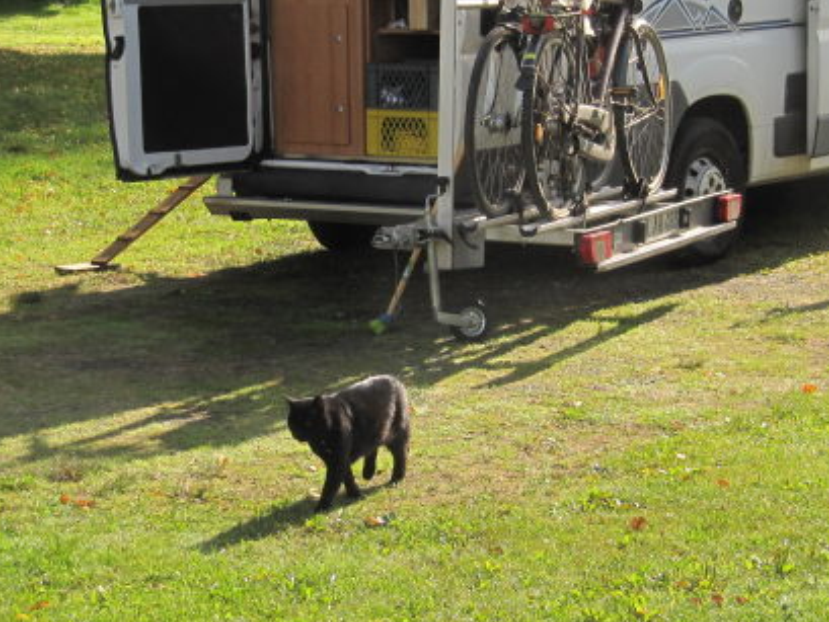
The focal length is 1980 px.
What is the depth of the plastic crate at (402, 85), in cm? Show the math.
Edge pixels: (368, 85), (438, 85)
Real span ≈ 35.8 cm
Span in the image = 438 − 368 = 70 px
Distance from the camera = focal length × real span ÷ span in the image = 1980 × 35.8 ÷ 70 = 1012.6 cm
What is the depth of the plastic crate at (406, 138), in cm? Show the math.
Edge pixels: (366, 135), (438, 135)
Real span ≈ 36.4 cm
Span in the image = 438 − 366 = 72 px
Distance from the camera = focal length × real span ÷ span in the image = 1980 × 36.4 ÷ 72 = 1001.0 cm
